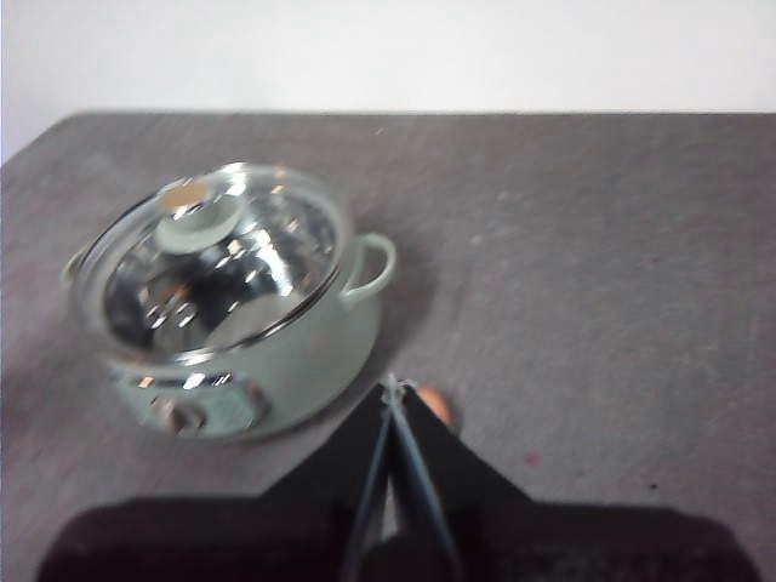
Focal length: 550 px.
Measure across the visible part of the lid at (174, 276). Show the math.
Physical span: about 23.0 cm
Opposite edges: (78, 314), (345, 211)
Span in pixels = sqrt((345 - 78)^2 + (314 - 211)^2) = 286 px
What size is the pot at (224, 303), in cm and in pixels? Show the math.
Physical span: about 22.4 cm
Opposite edges: (113, 383), (352, 224)
Span in pixels = sqrt((352 - 113)^2 + (383 - 224)^2) = 287 px
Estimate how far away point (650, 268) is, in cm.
54.5
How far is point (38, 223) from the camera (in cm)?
77.2
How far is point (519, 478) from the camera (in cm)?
42.4
